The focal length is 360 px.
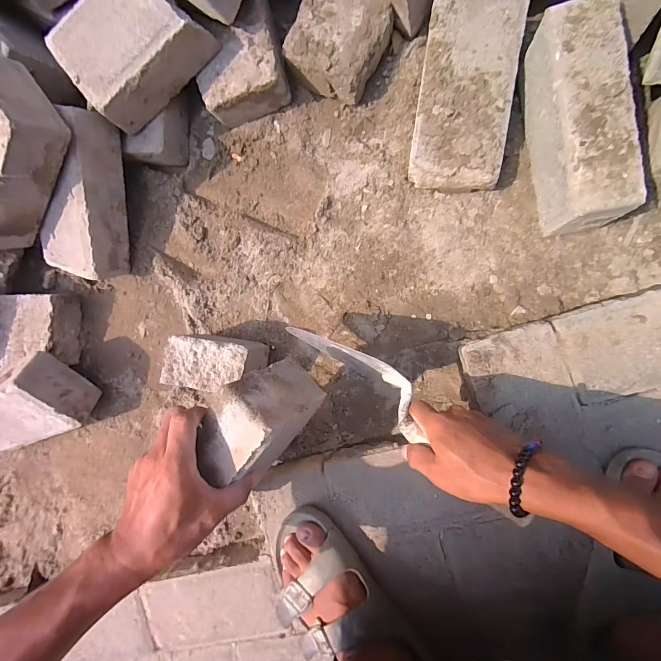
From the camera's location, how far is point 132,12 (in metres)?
0.41

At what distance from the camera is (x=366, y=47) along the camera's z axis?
0.44m

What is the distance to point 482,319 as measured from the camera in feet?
1.57

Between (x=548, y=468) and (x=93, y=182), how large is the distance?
59.3cm

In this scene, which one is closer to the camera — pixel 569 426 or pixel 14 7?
pixel 569 426

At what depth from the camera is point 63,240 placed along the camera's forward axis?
1.667ft

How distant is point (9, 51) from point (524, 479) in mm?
728

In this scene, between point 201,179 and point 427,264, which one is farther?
point 201,179

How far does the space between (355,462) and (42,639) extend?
31.2 centimetres

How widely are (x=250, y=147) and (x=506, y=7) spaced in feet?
1.14

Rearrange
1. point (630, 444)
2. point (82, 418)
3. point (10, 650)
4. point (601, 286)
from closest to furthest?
point (10, 650), point (630, 444), point (601, 286), point (82, 418)

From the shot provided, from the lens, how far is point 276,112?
20.19 inches

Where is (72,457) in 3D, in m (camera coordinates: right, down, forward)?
(-0.433, 0.214, 0.602)

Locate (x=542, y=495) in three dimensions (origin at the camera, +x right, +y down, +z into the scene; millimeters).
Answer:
(158, 123, 258)

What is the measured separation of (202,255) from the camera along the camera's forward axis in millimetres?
543

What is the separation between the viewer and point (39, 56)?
0.47 metres

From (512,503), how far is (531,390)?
0.18 m

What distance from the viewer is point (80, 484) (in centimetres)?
59.3

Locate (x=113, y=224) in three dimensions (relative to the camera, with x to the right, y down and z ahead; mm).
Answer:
(-303, -146, 509)

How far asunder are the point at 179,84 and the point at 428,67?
1.001ft

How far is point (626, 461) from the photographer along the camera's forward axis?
375 millimetres

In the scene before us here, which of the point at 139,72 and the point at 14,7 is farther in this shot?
the point at 14,7

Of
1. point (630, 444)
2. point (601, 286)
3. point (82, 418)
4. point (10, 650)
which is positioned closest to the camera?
point (10, 650)
